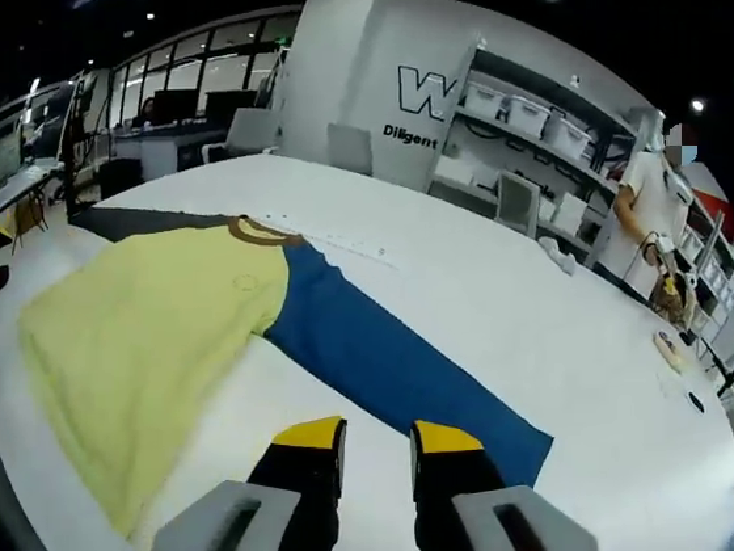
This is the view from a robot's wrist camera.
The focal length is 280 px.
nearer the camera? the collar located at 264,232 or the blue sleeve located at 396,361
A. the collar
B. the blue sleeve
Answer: B. the blue sleeve
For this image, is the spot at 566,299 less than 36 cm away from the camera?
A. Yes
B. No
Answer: B. No
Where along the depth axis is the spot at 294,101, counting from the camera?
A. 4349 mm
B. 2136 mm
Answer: B. 2136 mm
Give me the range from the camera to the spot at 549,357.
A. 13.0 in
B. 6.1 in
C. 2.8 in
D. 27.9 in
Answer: A. 13.0 in
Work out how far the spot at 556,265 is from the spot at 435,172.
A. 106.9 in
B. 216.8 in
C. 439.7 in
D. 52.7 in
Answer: D. 52.7 in
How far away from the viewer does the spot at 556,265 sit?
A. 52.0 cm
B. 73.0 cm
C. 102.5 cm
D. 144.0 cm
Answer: B. 73.0 cm
